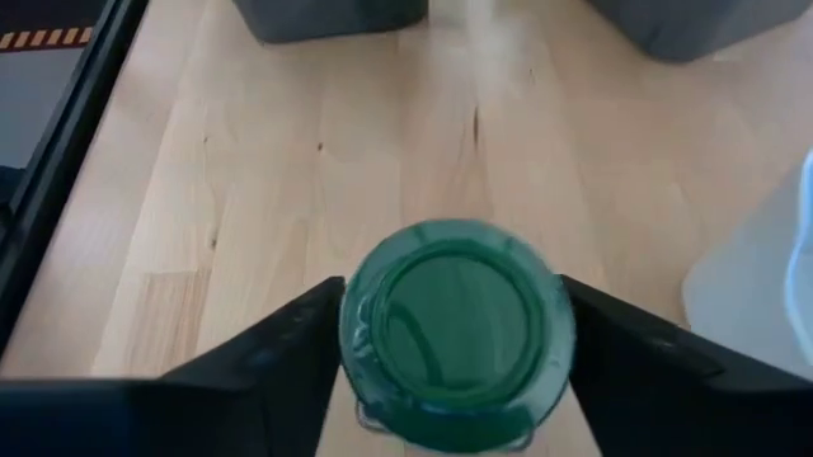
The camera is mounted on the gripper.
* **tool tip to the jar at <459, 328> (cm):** 3.6
